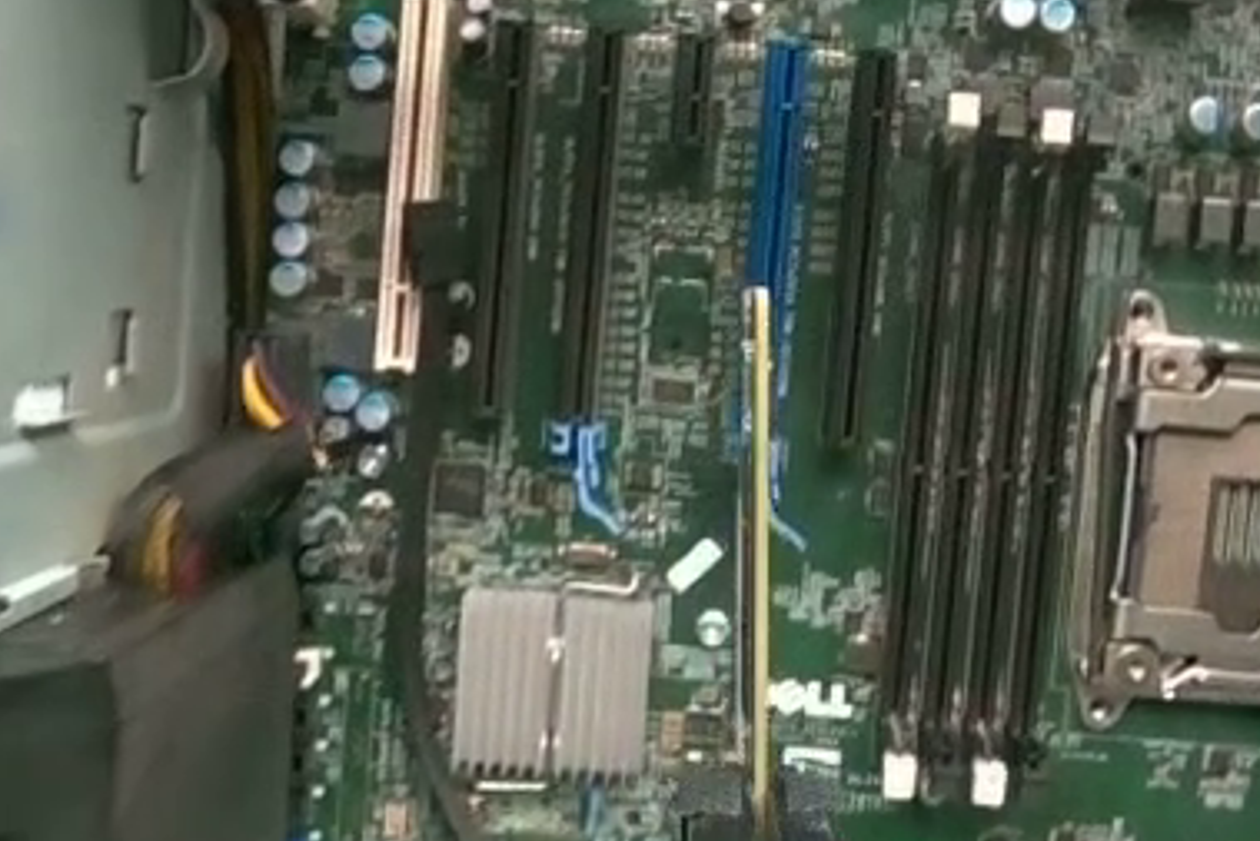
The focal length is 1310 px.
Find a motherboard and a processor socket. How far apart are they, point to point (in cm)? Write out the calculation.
Motherboard: pixel (1185, 583), depth ≈ 30.6 cm
Processor socket: pixel (1245, 483), depth ≈ 30.7 cm
Offset in the image plane ≈ 2.8 cm
Depth offset = 30.7 − 30.6 = 0.1 cm
Total distance = √(offset in the image plane² + depth offset²) = √(2.8² + 0.1²) = 2.8 cm
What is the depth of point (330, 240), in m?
0.305
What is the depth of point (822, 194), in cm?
30.5
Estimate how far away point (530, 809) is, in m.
0.312
